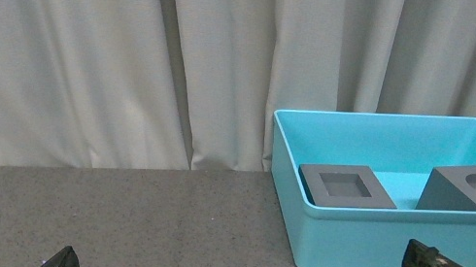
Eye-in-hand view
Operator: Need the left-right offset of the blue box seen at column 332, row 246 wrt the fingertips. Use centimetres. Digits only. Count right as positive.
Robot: +13.5
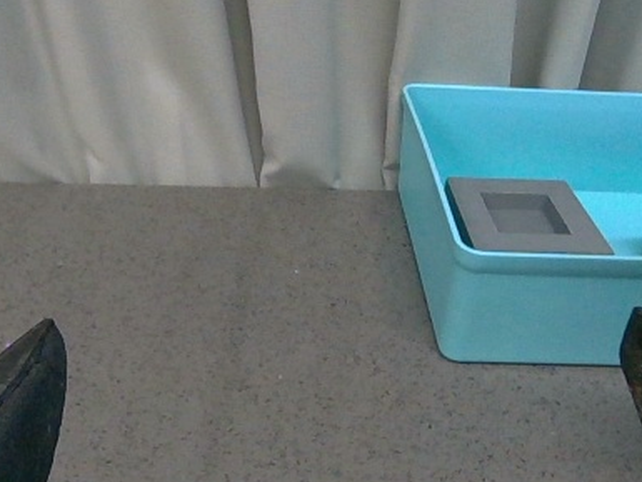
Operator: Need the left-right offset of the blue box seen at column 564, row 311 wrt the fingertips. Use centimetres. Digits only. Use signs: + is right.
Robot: +17.3
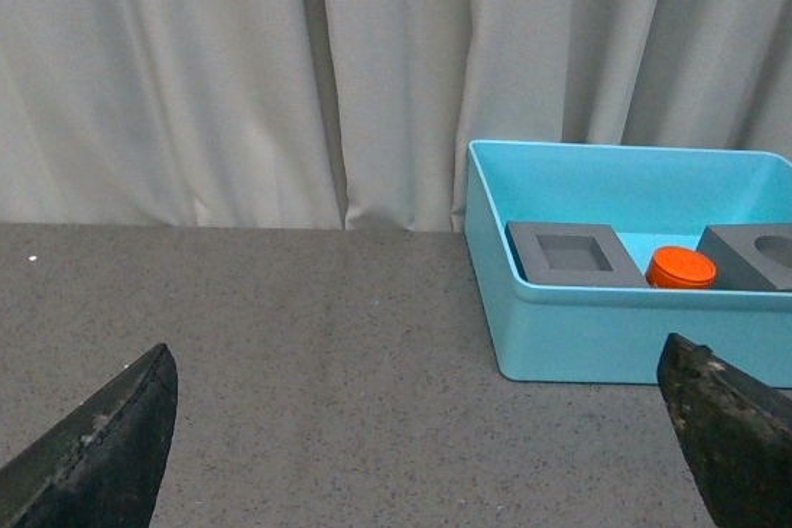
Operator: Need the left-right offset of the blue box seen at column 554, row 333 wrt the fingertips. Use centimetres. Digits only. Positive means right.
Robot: +13.2
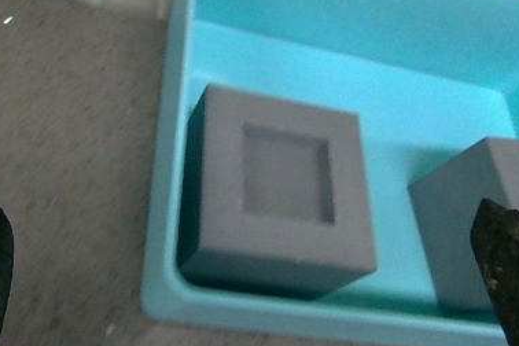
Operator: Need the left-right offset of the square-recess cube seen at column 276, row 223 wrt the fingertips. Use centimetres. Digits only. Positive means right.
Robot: +3.4
